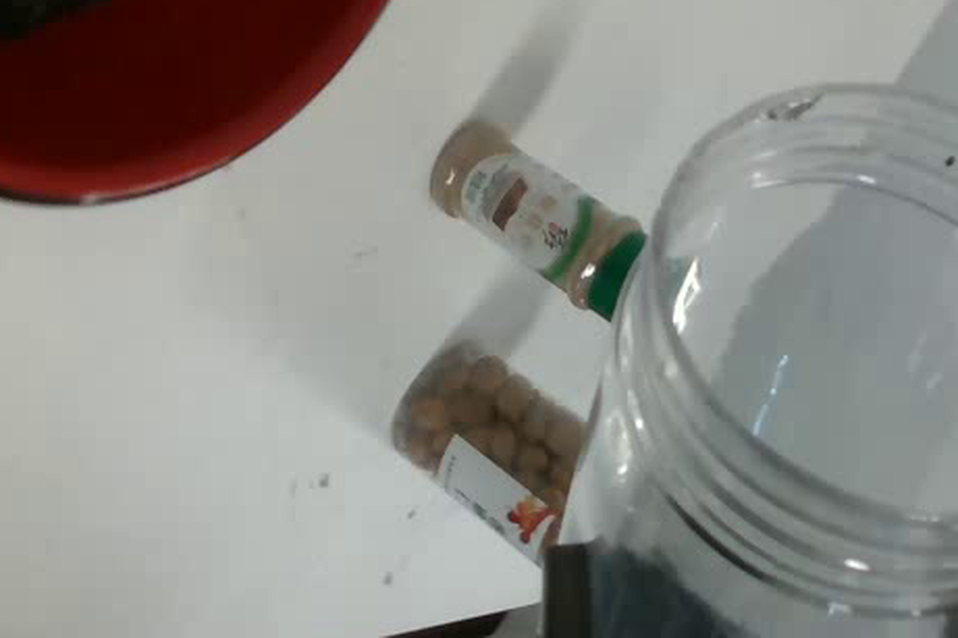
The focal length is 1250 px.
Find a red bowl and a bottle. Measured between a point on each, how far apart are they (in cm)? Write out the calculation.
Red bowl: pixel (131, 96), depth ~ 27.5 cm
Bottle: pixel (580, 246), depth ~ 44.2 cm
Difference in the image plane ~ 9.8 cm
Depth difference = 44.2 - 27.5 = 16.7 cm
Total distance = sqrt(difference in the image plane**2 + depth difference**2) = sqrt(9.8**2 + 16.7**2) = 19.4 cm
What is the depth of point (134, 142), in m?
0.268
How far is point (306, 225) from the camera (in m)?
0.425
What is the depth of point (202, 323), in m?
0.412
